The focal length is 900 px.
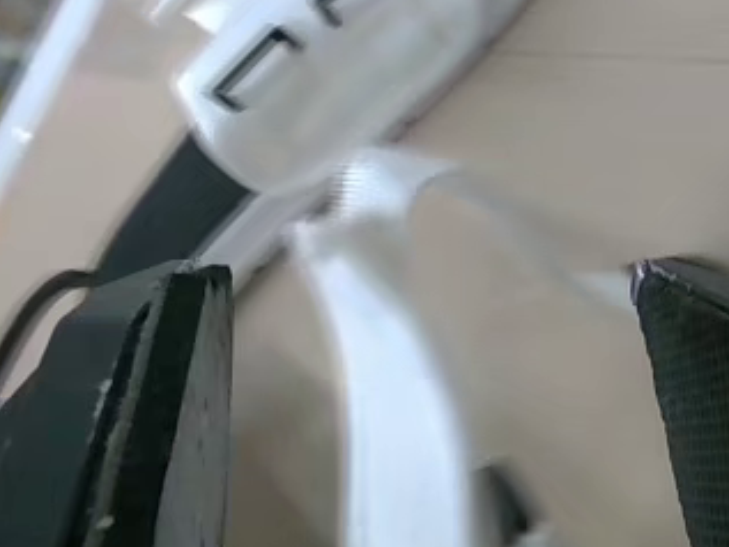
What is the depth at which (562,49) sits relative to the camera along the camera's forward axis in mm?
276

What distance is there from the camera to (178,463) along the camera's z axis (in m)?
0.067

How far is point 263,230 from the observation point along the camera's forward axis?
323mm

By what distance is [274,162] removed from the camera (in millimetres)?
294

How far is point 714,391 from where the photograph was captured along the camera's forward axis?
0.085 m
